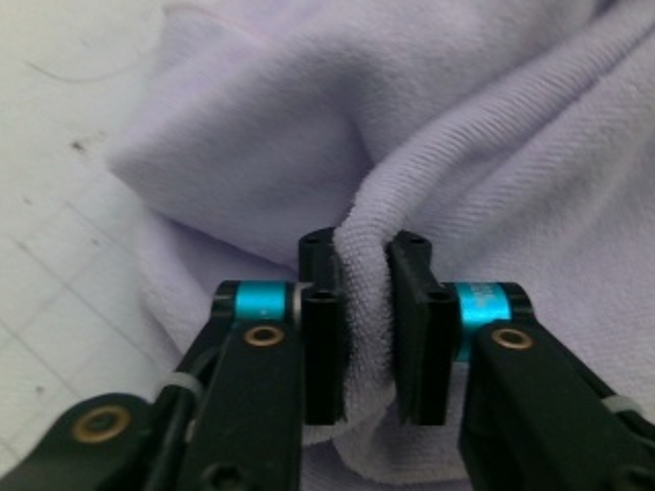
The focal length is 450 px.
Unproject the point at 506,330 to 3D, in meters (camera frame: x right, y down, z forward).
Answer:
(0.029, 0.014, 0.073)

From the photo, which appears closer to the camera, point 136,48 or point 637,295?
point 637,295

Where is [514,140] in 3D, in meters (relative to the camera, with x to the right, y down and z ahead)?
(0.043, -0.024, 0.103)

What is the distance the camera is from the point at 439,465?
9.4 cm

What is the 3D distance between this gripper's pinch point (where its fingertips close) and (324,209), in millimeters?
23

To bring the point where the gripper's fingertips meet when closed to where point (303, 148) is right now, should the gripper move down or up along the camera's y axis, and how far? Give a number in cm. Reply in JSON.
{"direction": "up", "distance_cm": 3.2}

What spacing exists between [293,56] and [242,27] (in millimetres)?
48

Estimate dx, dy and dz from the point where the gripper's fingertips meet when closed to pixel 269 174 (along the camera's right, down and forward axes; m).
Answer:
(-0.022, -0.026, 0.003)

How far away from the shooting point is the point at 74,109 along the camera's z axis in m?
0.172

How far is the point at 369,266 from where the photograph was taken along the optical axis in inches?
3.74

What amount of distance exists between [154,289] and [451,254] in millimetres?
76

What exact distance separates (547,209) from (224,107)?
81 mm

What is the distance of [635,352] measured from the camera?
3.85 inches

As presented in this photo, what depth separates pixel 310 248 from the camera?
3.79 inches

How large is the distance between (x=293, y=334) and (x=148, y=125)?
0.074m

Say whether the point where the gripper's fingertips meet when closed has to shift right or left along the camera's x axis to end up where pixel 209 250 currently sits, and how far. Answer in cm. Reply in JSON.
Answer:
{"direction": "left", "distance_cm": 4.3}

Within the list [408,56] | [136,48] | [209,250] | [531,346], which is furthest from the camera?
[136,48]

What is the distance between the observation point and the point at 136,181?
0.386 feet

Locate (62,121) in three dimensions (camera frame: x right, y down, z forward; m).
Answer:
(-0.103, -0.048, 0.169)

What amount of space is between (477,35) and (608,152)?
1.57 inches

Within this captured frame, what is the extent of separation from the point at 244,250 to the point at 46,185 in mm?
80

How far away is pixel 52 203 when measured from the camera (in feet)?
0.497

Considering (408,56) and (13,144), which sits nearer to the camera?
(408,56)

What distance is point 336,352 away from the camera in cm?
7.9

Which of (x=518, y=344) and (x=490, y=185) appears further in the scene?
(x=490, y=185)

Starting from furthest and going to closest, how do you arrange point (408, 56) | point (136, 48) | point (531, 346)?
1. point (136, 48)
2. point (408, 56)
3. point (531, 346)

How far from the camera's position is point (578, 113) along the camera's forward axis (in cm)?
10.0
